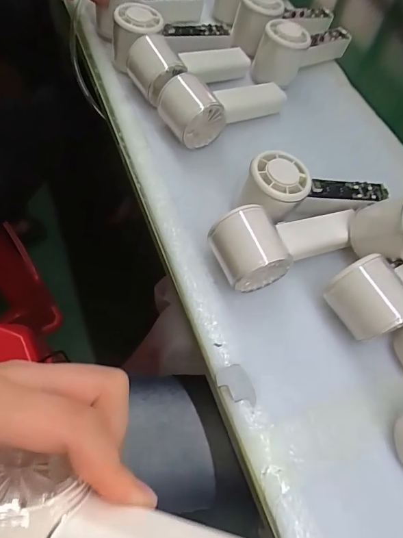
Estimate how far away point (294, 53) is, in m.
0.477
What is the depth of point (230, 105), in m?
0.410
